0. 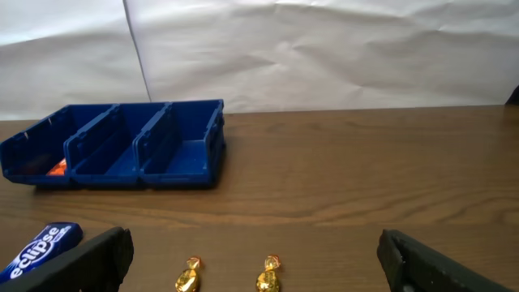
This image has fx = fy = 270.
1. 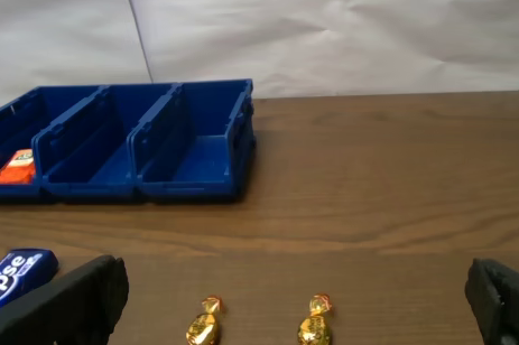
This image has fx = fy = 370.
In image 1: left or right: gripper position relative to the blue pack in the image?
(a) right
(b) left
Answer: a
